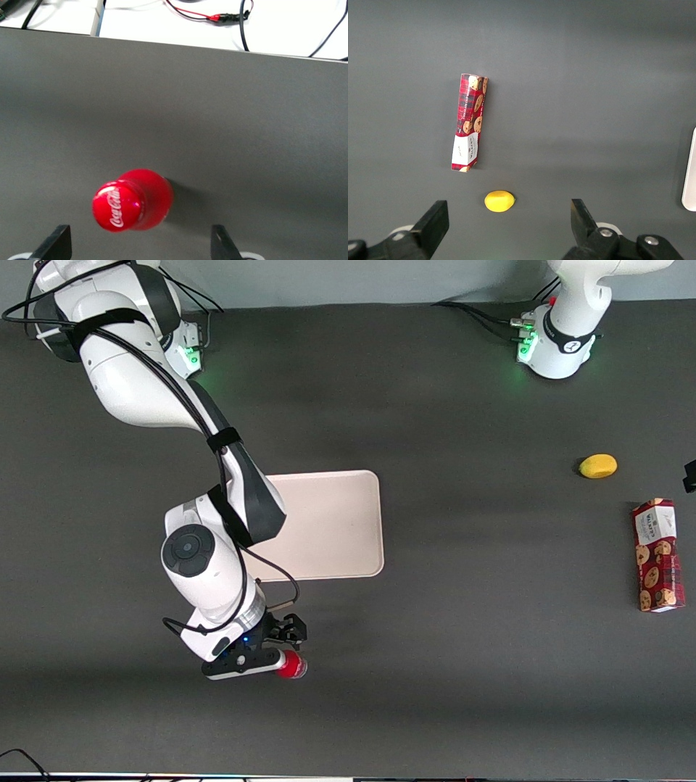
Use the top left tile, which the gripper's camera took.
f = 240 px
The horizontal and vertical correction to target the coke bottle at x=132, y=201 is 0.1 cm left and 3.0 cm up.
